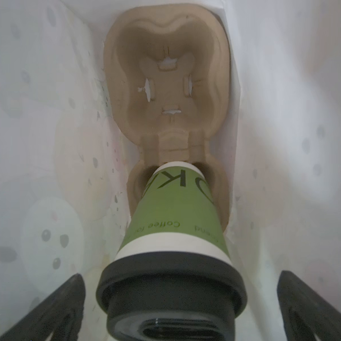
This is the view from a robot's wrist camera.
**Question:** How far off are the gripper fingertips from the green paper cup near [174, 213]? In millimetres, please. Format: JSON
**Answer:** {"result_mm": 37}

